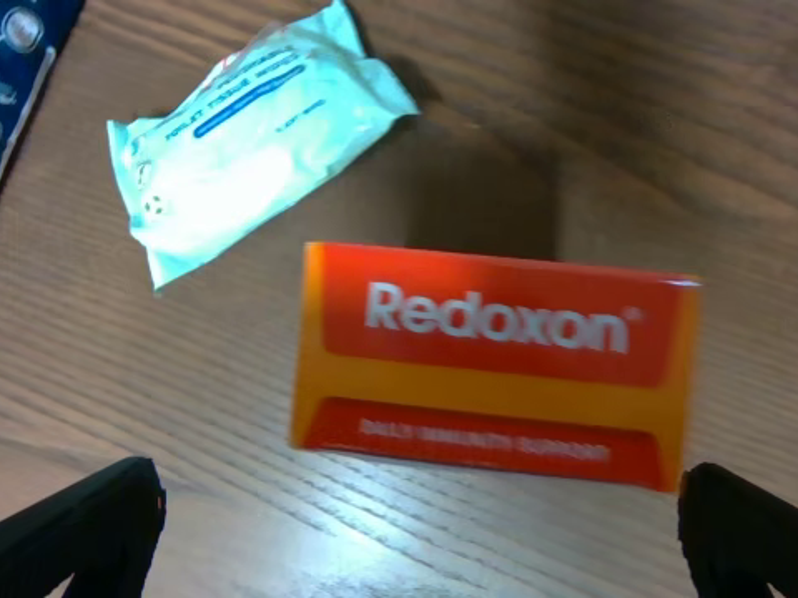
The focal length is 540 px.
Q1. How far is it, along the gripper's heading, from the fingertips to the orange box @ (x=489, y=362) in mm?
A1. 8 mm

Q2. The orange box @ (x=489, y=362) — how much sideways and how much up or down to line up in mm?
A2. 13 mm to the right, 22 mm up

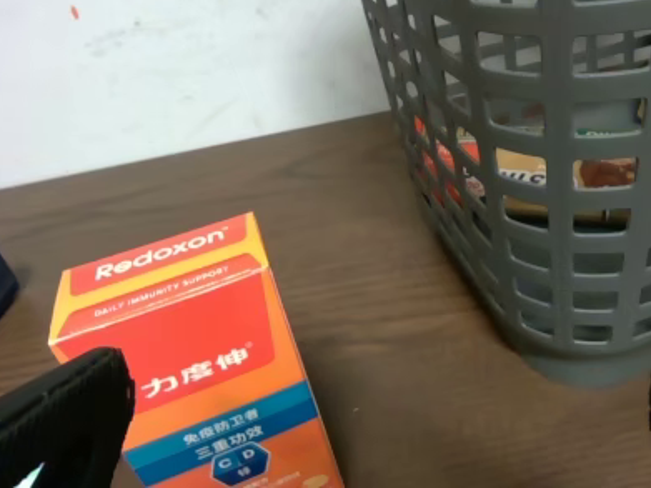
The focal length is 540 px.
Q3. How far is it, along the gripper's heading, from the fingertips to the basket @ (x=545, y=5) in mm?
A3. 94 mm

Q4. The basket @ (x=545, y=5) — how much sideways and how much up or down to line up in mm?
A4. 45 mm to the right, 51 mm up

